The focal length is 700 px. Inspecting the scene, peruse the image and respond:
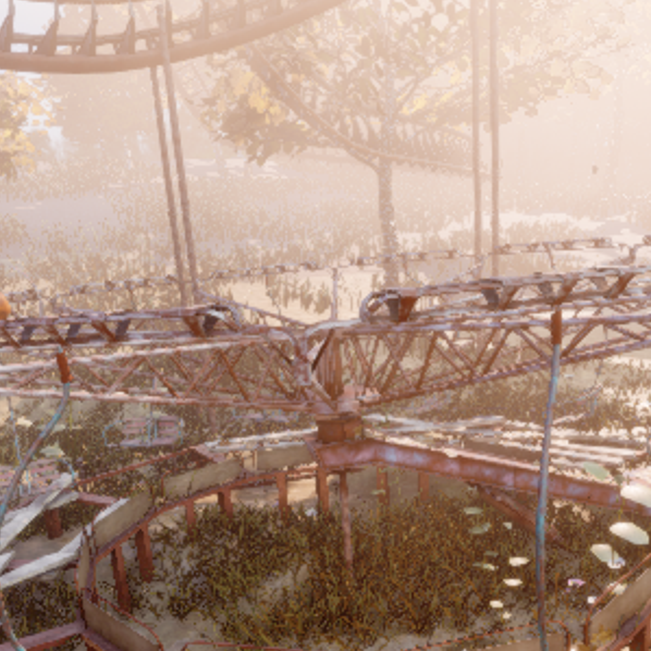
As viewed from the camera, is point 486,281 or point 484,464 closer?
point 486,281

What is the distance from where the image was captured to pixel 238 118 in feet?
97.5

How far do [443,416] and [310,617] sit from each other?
823 cm

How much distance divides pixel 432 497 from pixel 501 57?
2260cm

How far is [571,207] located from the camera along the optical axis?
184 ft

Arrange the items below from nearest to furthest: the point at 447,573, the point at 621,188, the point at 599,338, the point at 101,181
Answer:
1. the point at 447,573
2. the point at 599,338
3. the point at 621,188
4. the point at 101,181

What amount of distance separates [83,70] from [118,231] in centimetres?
3300

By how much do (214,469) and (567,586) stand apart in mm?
5628

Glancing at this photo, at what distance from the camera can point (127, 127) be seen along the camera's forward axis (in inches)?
2556

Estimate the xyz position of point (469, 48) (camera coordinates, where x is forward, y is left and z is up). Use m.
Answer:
(28.47, -5.28, 9.85)

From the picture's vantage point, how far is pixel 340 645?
7213mm

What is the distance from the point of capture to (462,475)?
858cm

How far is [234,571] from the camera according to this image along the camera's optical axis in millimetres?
9282

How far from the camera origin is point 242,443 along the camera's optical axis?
43.5 feet

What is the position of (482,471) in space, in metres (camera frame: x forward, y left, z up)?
(8.64, -1.97, -1.88)

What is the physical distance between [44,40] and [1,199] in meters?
48.9

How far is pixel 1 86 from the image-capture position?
121 ft

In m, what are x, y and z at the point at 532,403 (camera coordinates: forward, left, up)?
(15.95, -4.69, -1.90)

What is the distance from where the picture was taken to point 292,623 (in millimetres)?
7398

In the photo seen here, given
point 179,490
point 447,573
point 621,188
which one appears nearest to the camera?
point 447,573

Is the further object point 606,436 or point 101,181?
point 101,181

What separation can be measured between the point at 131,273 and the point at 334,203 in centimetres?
2848

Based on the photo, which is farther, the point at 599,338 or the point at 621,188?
the point at 621,188
